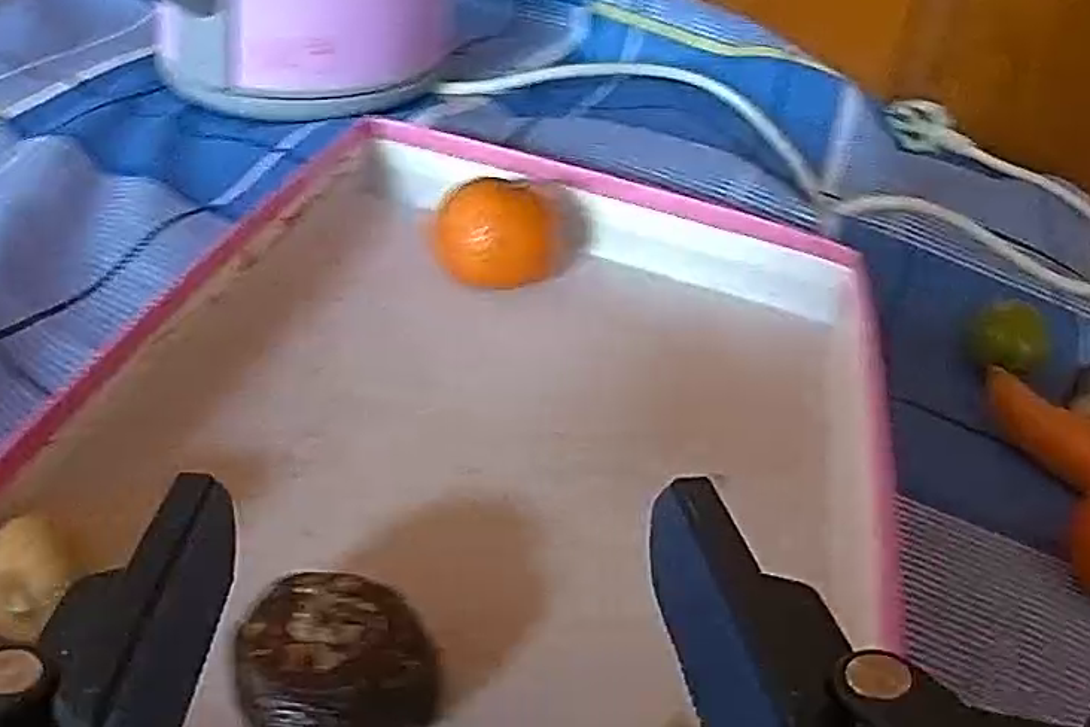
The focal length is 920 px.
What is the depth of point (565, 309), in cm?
30.1
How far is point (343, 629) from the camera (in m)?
0.162
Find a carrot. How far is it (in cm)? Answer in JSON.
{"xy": [1071, 447], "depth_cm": 25.7}
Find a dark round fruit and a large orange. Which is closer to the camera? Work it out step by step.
Dark round fruit: at (335, 669), depth ≈ 15.4 cm
Large orange: at (492, 231), depth ≈ 29.4 cm
Depths: 15.4 < 29.4
Answer: dark round fruit
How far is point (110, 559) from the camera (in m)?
0.190
